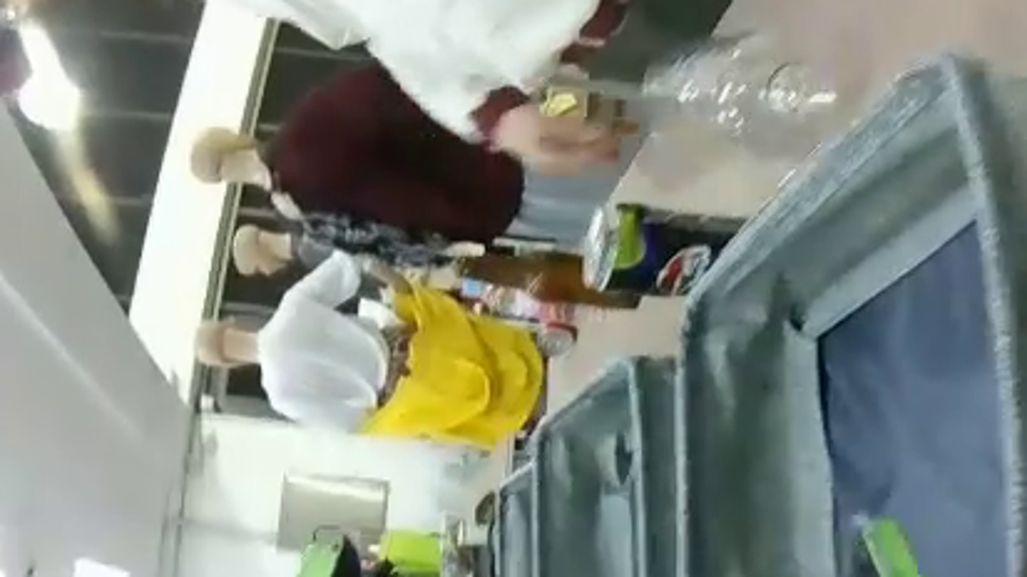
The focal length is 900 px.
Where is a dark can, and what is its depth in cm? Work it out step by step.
Location: (655, 252)
Edge pixels: (658, 293), (666, 211)
Span in the image = √((666 - 658)² + (293 - 211)²) = 82 px
Physical span ≈ 5.4 cm
Distance = focal length · physical span / span in the image = 900 · 5.4 / 82 = 59.3 cm
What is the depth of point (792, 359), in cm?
53.5
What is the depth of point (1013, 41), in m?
0.372
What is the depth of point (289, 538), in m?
5.302
